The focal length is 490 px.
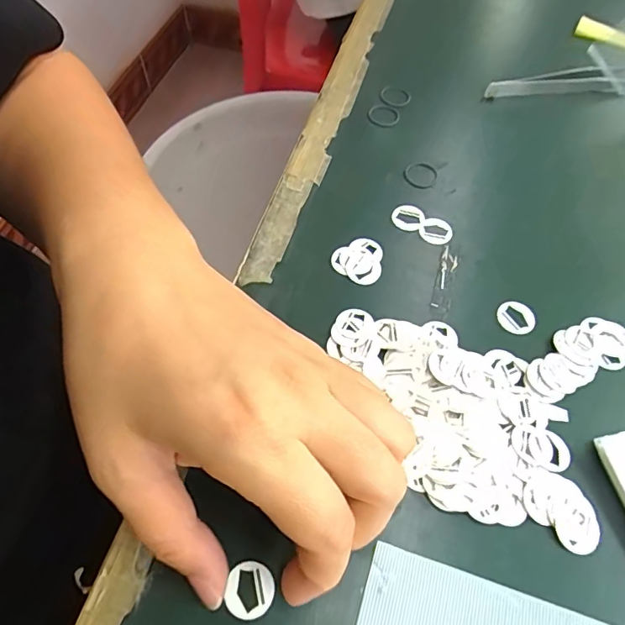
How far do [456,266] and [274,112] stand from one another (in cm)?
59.6

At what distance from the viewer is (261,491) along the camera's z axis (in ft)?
0.462

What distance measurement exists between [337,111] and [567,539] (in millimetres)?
270

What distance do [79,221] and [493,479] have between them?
190 millimetres

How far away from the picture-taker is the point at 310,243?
0.871 feet

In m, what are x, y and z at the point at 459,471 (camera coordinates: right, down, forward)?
(0.060, 0.065, 0.199)

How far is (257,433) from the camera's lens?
0.139 m

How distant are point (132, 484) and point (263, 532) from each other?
2.33 inches

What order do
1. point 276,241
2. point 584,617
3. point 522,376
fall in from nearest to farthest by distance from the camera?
point 584,617 < point 522,376 < point 276,241

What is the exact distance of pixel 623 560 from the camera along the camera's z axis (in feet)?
0.623

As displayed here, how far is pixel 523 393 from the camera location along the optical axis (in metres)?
0.222

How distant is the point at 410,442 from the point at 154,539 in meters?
0.092

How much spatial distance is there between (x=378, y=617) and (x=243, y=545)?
5.6cm

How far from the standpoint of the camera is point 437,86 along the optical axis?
1.869ft

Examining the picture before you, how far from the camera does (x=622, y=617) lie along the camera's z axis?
0.588ft

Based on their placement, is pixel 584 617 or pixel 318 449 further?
pixel 584 617

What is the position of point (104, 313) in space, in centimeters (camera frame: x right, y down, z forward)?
(-6.6, 0.0, 15.4)

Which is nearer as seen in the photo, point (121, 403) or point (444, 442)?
point (121, 403)

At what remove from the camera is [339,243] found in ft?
0.870

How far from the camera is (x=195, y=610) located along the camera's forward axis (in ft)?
0.575

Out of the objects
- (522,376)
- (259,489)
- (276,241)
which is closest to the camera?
(259,489)

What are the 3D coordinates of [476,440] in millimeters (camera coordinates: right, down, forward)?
(70, 54, 207)
